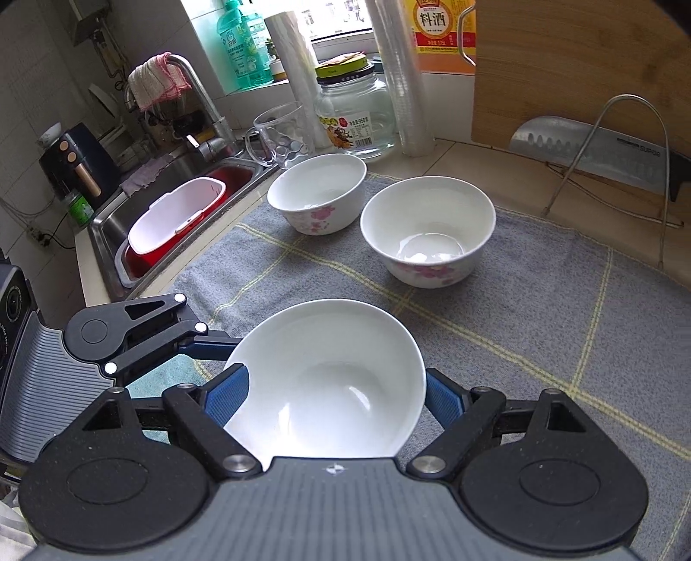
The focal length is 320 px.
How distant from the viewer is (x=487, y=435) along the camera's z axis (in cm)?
7.1

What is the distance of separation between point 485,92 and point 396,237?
18.8 cm

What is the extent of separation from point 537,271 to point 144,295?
1.542 ft

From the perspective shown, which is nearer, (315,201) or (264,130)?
(315,201)

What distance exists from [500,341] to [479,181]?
0.214 m

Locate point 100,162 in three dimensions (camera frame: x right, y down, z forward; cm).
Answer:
(-78.8, -44.9, 81.2)

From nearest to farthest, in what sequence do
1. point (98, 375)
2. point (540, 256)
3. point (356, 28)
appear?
point (98, 375)
point (540, 256)
point (356, 28)

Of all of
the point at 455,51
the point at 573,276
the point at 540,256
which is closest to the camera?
the point at 573,276

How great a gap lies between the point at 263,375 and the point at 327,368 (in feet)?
0.112

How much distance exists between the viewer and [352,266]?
11.55 inches

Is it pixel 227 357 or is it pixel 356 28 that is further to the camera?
pixel 356 28

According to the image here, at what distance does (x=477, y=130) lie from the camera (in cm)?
28.5

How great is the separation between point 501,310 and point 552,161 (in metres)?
0.166

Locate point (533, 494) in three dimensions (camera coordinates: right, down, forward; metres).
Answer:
(0.036, 0.036, 0.041)

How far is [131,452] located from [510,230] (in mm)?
320

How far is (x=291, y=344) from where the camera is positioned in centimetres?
17.1

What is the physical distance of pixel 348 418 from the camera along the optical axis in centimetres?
15.2

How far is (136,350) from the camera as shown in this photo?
0.494 feet

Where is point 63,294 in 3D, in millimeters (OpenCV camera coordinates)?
(-1537, -1, 1358)

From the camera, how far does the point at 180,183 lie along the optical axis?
0.894 meters

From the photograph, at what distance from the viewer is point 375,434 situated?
0.455 feet

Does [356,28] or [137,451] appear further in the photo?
[356,28]

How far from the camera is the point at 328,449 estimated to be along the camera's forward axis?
0.146 m
